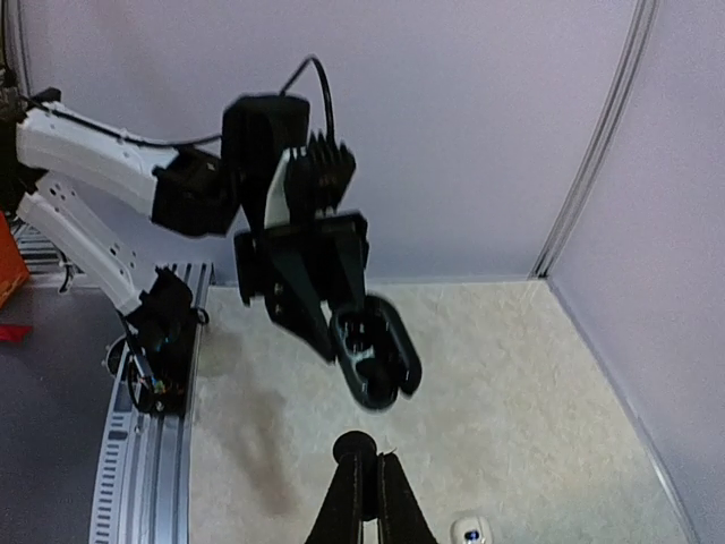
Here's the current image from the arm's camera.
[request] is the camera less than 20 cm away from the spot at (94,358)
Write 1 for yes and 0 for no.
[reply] 0
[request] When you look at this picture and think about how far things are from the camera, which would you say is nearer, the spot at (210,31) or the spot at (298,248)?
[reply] The spot at (298,248)
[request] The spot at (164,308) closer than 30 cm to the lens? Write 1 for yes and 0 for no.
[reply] 0
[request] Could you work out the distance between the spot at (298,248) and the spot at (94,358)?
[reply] Approximately 47 cm
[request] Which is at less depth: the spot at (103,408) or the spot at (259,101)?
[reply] The spot at (259,101)
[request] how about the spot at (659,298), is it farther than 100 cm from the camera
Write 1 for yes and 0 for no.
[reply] 0
